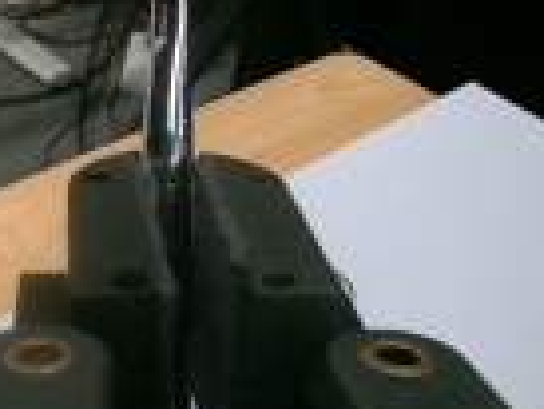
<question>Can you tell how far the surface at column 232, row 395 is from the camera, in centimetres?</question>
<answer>Around 8.9 cm.</answer>
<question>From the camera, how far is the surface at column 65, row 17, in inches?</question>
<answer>Around 76.2 in.</answer>
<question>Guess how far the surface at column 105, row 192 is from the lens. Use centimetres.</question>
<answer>Around 10.7 cm.</answer>
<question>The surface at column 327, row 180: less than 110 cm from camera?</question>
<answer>Yes.</answer>
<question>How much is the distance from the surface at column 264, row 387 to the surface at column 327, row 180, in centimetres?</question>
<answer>Around 41.6 cm.</answer>
